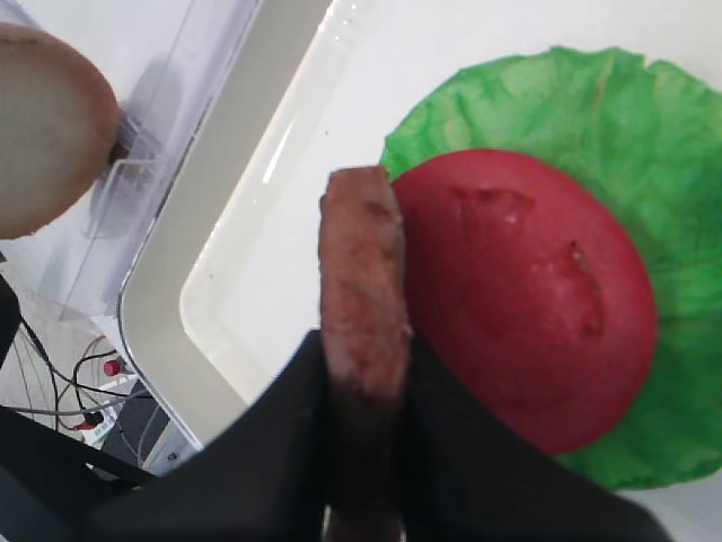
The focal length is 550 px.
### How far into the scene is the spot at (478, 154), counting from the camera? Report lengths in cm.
14.7 centimetres.

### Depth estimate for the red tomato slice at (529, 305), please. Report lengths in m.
0.140 metres.

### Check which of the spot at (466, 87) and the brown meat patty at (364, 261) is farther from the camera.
The spot at (466, 87).

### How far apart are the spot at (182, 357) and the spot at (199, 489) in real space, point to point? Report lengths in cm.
20.0 centimetres.

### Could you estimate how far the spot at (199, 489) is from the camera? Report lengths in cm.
6.2 centimetres.

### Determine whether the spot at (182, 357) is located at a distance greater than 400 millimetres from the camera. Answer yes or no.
No.

